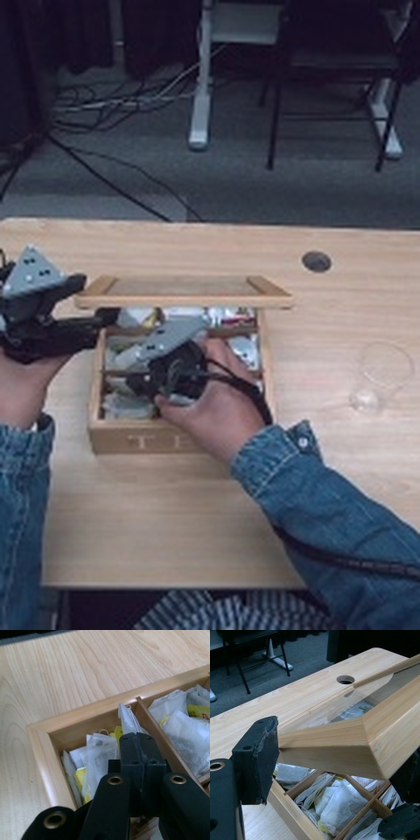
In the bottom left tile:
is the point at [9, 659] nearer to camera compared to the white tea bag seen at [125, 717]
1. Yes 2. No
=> 2
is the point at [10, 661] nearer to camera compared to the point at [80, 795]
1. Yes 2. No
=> 2
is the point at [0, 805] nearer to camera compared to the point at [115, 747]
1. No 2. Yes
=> 1
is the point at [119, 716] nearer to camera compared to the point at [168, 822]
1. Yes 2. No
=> 2
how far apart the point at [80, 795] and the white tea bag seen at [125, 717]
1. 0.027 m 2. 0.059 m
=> 2
